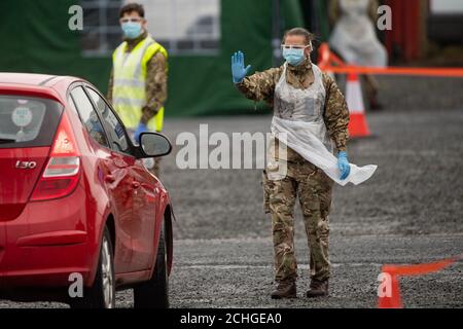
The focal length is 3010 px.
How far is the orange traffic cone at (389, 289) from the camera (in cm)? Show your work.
Opposite edges: (389, 266), (389, 308)
Physical size ≈ 23.5 cm
Apparent size = 308 − 266 = 42 px
Depth = focal length × physical size ÷ apparent size = 3010 × 23.5 ÷ 42 = 1684.2 cm
